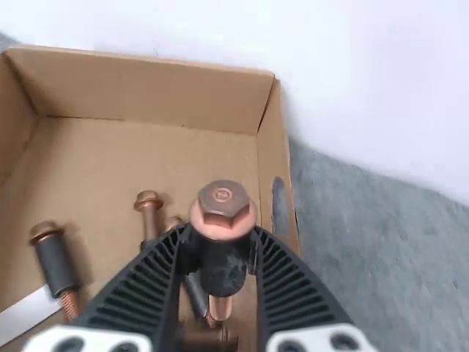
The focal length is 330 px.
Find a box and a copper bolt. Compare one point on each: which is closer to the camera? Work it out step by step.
Box: pixel (100, 127), depth ≈ 27.9 cm
Copper bolt: pixel (149, 202), depth ≈ 23.6 cm
Depths: 23.6 < 27.9
Closer: copper bolt
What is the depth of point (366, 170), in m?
0.318
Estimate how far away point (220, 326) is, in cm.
20.5
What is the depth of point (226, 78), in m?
0.251
